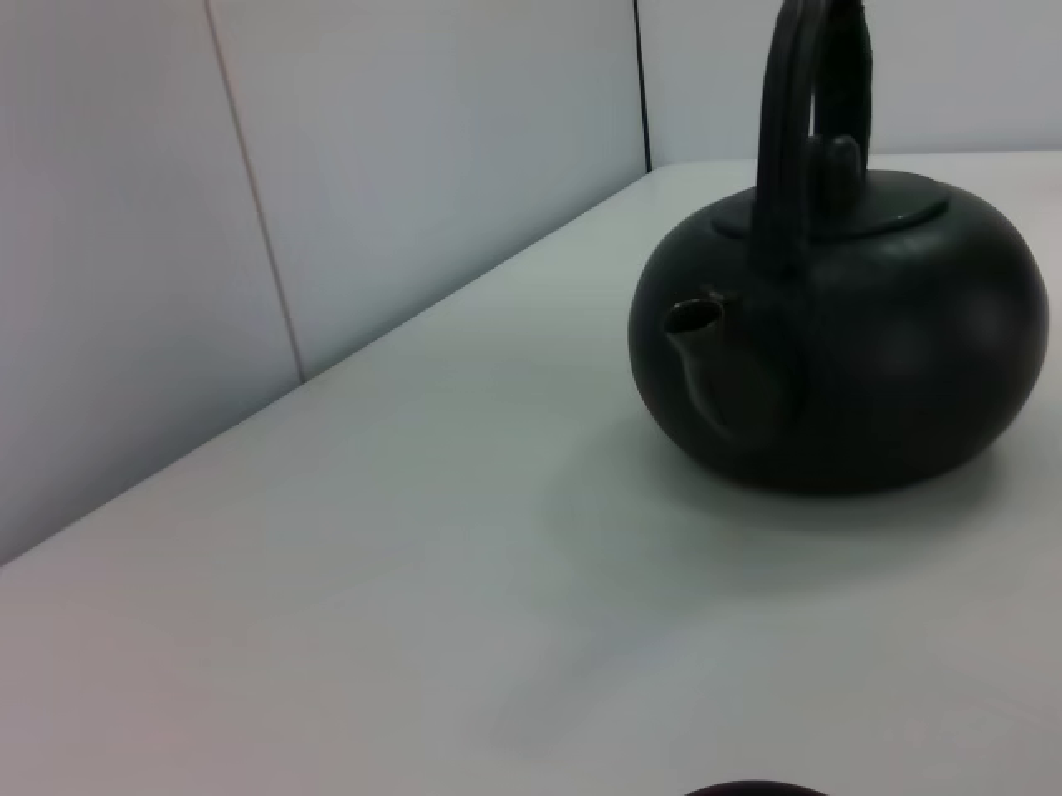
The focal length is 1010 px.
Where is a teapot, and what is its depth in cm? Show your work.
Pixel: (863, 355)
Edges: (718, 201), (1040, 369)
Span in the image = √((1040 − 718)² + (369 − 201)²) = 363 px
Real span ≈ 11.5 cm
Depth = focal length × real span ÷ span in the image = 1010 × 11.5 ÷ 363 = 32.0 cm
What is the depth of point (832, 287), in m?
0.30
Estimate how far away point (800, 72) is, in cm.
28.7
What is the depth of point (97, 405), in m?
0.43
